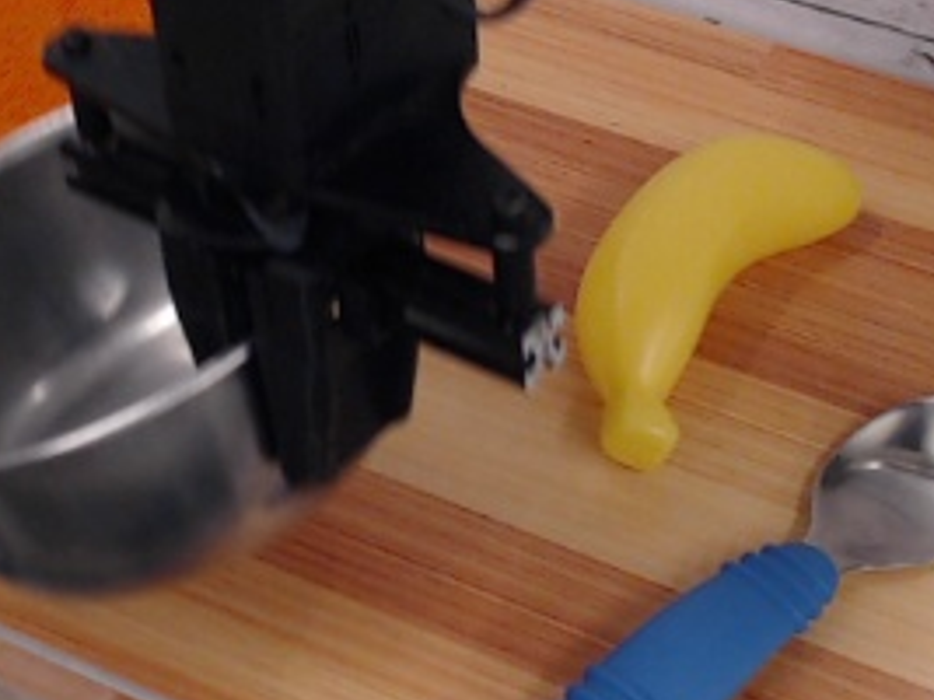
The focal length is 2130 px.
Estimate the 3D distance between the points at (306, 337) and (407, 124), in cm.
3.7
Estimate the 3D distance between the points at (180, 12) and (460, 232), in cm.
5.4
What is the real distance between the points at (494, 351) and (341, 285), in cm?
2.7
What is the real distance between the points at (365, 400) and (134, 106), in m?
0.06
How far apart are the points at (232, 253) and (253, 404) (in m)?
0.03
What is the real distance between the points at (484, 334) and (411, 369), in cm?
4.5
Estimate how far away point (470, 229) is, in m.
0.31
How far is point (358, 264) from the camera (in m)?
0.33
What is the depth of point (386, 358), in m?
0.36
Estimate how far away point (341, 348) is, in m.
0.33
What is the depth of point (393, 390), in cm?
36.5
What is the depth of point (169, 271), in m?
0.35
